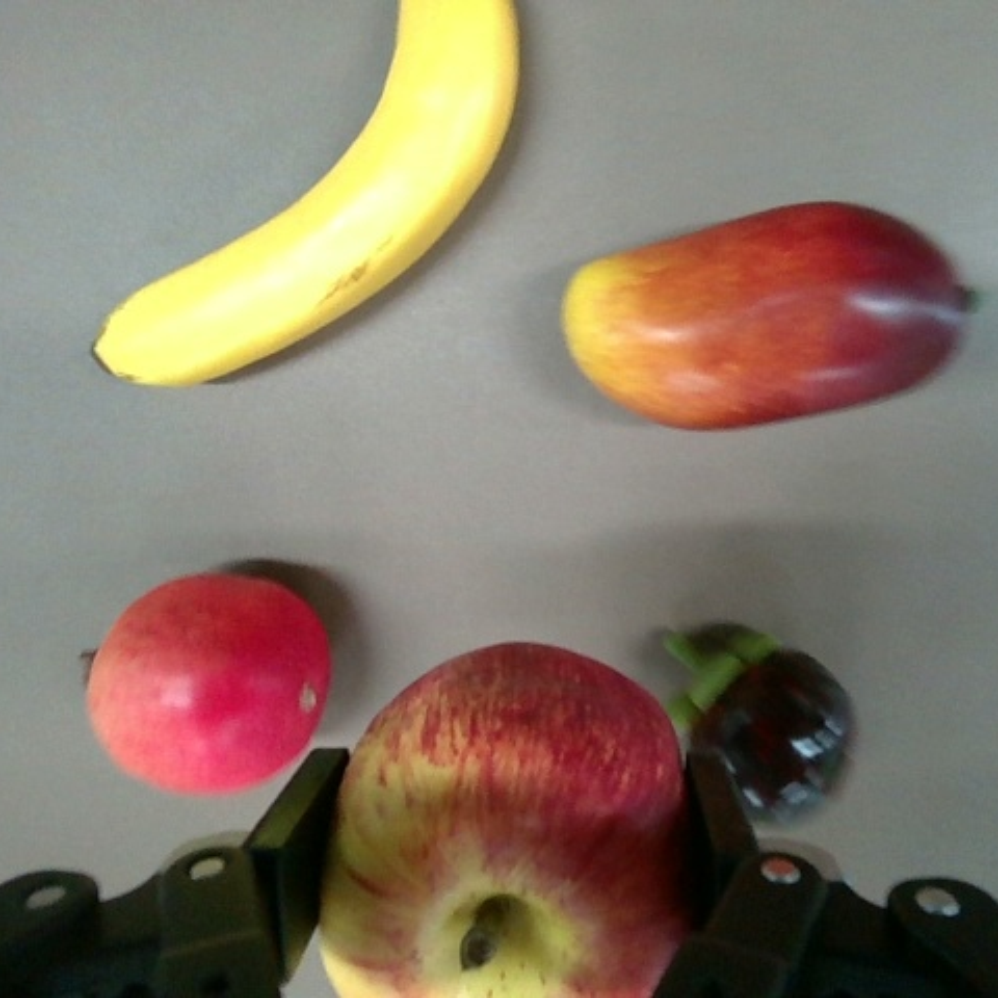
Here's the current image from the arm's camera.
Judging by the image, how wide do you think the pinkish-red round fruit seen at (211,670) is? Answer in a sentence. The pinkish-red round fruit seen at (211,670) measures 0.076 m across.
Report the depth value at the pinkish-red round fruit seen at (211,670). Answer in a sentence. The pinkish-red round fruit seen at (211,670) appears at a camera distance of 0.257 m.
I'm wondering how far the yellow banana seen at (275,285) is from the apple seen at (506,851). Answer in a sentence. The straight-line distance between the apple seen at (506,851) and the yellow banana seen at (275,285) is 0.199 m.
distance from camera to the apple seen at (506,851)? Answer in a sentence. Relative to the camera, the apple seen at (506,851) sits at a depth of 0.122 m.
